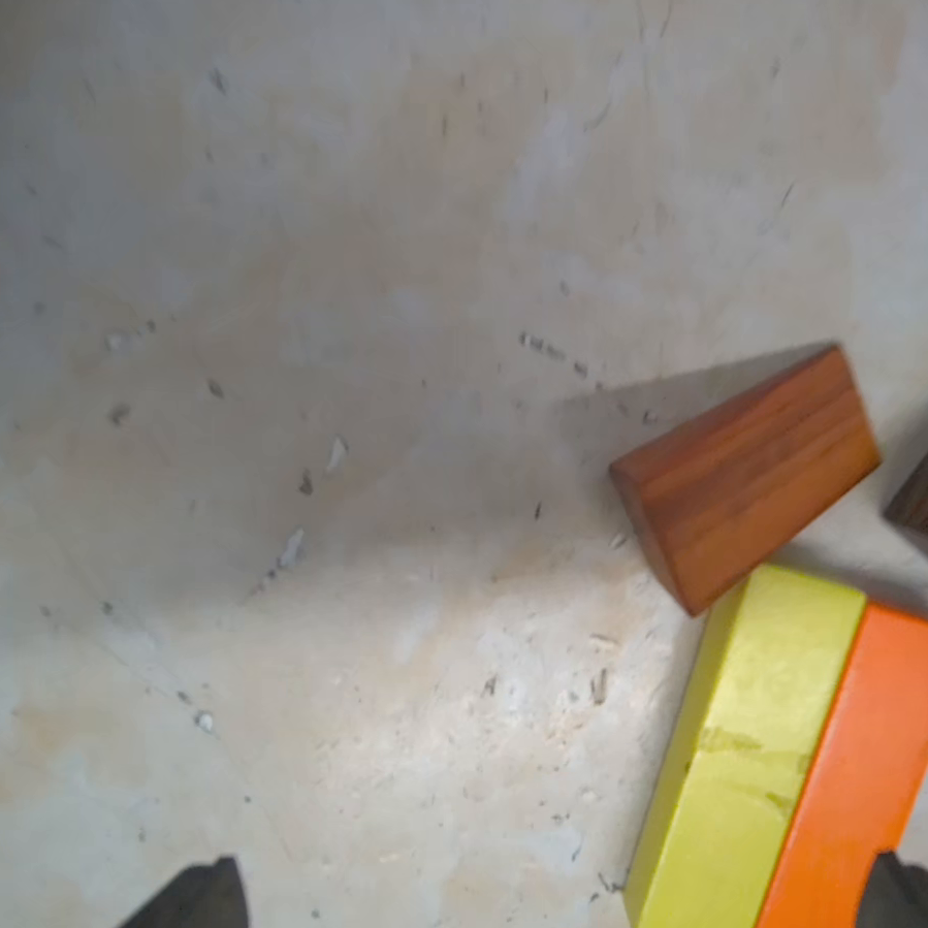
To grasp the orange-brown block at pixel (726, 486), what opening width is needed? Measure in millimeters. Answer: The orange-brown block at pixel (726, 486): about 30mm.
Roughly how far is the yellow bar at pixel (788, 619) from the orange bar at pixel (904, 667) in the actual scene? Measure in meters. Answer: ~0.031m
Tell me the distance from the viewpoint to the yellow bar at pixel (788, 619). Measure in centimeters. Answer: That's 15.1cm.
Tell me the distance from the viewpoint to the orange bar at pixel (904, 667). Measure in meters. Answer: Roughly 0.156m.
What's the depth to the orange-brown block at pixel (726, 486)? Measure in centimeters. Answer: Approximately 13.8cm.
